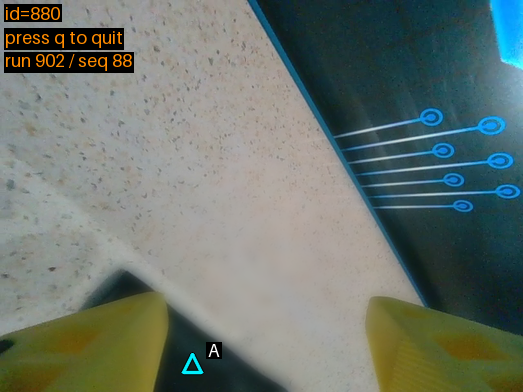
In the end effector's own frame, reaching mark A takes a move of 1.9 in left, 4.7 in down and 2.6 in forward.
